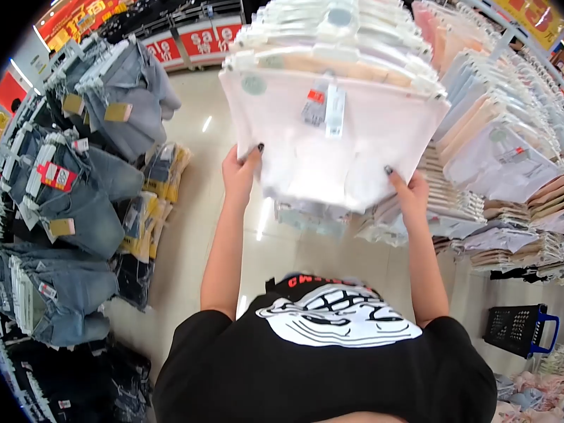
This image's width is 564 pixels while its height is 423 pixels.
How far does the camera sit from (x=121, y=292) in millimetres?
1261

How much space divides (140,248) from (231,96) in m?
1.372

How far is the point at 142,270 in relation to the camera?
130.3cm

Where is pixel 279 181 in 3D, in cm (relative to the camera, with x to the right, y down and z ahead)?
(-0.4, -5.3, 38.7)

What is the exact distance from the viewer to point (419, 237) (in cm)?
31.4

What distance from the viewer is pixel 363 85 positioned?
0.700 ft

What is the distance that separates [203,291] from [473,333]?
2041mm

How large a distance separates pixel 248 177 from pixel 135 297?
1520mm

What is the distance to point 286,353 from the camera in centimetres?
19.8

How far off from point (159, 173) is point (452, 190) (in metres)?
1.661

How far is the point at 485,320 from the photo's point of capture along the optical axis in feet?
3.418

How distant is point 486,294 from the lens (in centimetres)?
109.5

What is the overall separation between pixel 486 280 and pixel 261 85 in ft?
6.601

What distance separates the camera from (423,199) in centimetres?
30.8

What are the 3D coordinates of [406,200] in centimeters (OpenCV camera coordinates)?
(20.8, -2.2, 32.2)

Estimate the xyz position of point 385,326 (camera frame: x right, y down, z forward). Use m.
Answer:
(0.129, 0.144, 0.224)

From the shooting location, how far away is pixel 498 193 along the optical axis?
338 mm
